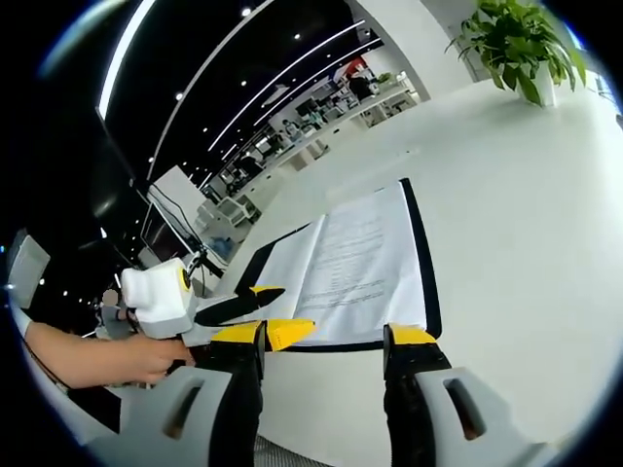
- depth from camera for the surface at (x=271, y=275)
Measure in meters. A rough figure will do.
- 0.44 meters
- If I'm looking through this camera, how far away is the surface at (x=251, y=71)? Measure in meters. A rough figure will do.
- 3.08 meters
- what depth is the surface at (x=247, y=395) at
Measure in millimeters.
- 57 millimeters
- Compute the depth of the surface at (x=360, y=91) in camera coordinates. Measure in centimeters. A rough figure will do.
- 360 centimeters
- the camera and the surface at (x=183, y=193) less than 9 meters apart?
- Yes
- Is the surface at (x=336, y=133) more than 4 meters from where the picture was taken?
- No
